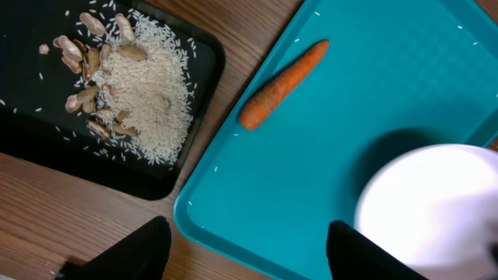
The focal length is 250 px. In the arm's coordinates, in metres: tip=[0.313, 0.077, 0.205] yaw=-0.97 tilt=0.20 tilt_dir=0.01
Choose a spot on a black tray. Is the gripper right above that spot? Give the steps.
Black tray: at (35, 20)
Where the gripper would land: (229, 120)
Offset right in the picture: about -0.189 m
Offset up in the picture: about 0.101 m
Picture right, in the arm's axes = (cos(yaw), sin(yaw)) = (cos(-0.97), sin(-0.97)) = (0.565, -0.825)
Picture up, in the arm's axes = (-sin(yaw), cos(yaw)) = (0.825, 0.565)
Move = offset right * picture right + offset up * picture up = -0.189 * (0.565, -0.825) + 0.101 * (0.825, 0.565) = (-0.023, 0.213) m
Target = tip + move = (0.313, 0.077) + (-0.023, 0.213) = (0.290, 0.290) m
Length of the move = sqrt((-0.023)^2 + 0.213^2) = 0.214 m
Lined up (within 0.02 m)? 0.214 >= 0.02, so no
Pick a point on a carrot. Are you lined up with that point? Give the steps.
Carrot: at (263, 102)
Where the gripper would land: (229, 120)
Offset right in the picture: about 0.036 m
Offset up in the picture: about 0.023 m
Picture right, in the arm's axes = (cos(yaw), sin(yaw)) = (cos(-0.97), sin(-0.97)) = (0.565, -0.825)
Picture up, in the arm's axes = (-sin(yaw), cos(yaw)) = (0.825, 0.565)
Move = offset right * picture right + offset up * picture up = 0.036 * (0.565, -0.825) + 0.023 * (0.825, 0.565) = (0.039, -0.017) m
Target = tip + move = (0.313, 0.077) + (0.039, -0.017) = (0.352, 0.060) m
Length of the move = sqrt(0.039^2 + (-0.017)^2) = 0.043 m
Lined up (within 0.02 m)? 0.043 >= 0.02, so no
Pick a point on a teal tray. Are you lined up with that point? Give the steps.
Teal tray: at (397, 94)
Where the gripper would land: (229, 120)
Offset right in the picture: about 0.206 m
Offset up in the picture: about 0.028 m
Picture right, in the arm's axes = (cos(yaw), sin(yaw)) = (cos(-0.97), sin(-0.97)) = (0.565, -0.825)
Picture up, in the arm's axes = (-sin(yaw), cos(yaw)) = (0.825, 0.565)
Move = offset right * picture right + offset up * picture up = 0.206 * (0.565, -0.825) + 0.028 * (0.825, 0.565) = (0.139, -0.154) m
Target = tip + move = (0.313, 0.077) + (0.139, -0.154) = (0.452, -0.077) m
Length of the move = sqrt(0.139^2 + (-0.154)^2) = 0.207 m
Lined up (within 0.02 m)? 0.207 >= 0.02, so no
